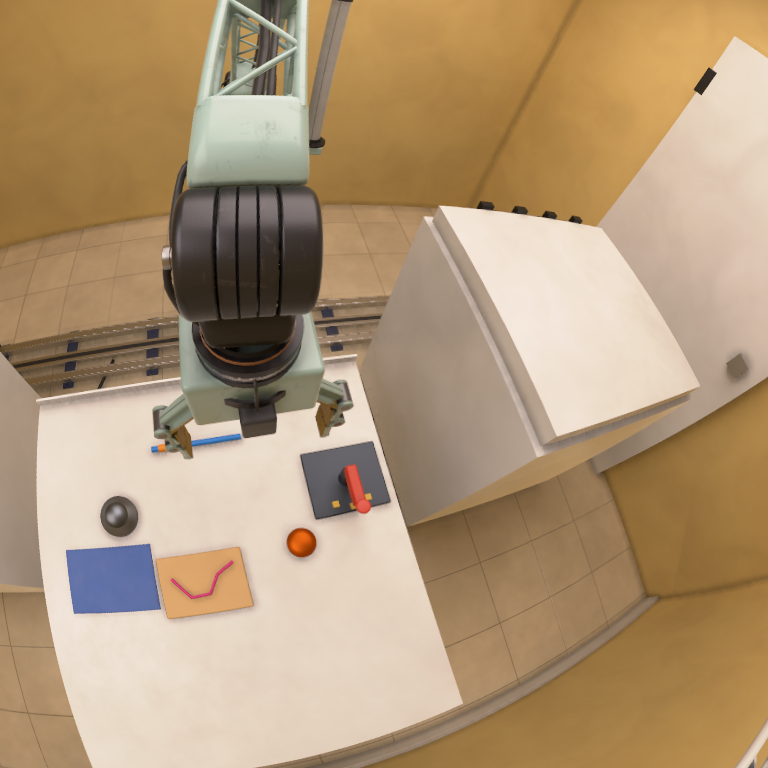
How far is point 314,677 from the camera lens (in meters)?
0.552

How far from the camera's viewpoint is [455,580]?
1.535 meters

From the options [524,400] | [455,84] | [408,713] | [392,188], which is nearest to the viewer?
[408,713]

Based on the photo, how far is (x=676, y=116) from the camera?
1169mm

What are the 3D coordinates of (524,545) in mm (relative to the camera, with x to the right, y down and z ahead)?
(657, 755, 1686)

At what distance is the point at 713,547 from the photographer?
131.8 cm

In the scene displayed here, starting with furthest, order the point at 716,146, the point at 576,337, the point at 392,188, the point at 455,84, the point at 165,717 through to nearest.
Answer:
the point at 392,188 → the point at 455,84 → the point at 716,146 → the point at 576,337 → the point at 165,717

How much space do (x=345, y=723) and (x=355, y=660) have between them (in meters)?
0.127

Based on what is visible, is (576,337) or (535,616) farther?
(535,616)

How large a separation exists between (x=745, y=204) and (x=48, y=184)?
3.386 metres

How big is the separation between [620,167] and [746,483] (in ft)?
5.272

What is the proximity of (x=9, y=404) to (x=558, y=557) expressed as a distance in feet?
7.685

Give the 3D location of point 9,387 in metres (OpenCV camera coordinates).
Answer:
(-1.216, 0.011, 0.892)

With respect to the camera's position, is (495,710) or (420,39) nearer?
(495,710)

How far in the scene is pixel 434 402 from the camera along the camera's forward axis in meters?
1.203

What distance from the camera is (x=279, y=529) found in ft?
2.193

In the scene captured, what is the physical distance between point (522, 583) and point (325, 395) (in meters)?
1.618

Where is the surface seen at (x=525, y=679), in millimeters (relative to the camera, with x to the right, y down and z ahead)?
(631, 1318, 1362)

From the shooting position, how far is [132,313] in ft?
5.657

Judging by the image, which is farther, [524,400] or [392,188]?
[392,188]

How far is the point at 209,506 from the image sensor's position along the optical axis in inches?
25.68

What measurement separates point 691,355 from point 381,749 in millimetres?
2050

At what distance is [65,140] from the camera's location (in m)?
1.351
